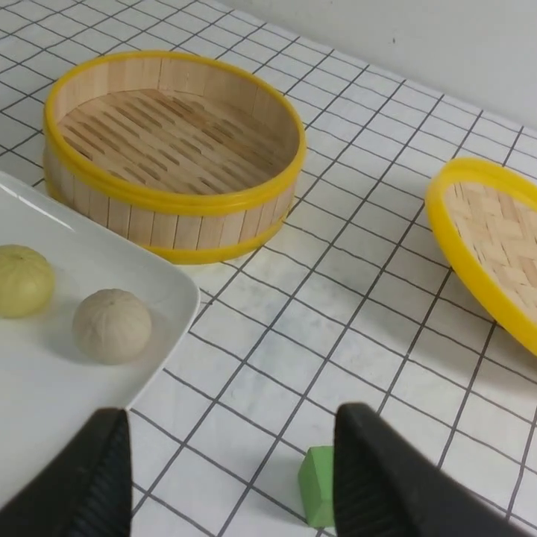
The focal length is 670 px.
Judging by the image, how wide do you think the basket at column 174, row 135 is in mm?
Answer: 224
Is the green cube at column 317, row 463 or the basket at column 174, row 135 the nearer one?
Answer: green cube
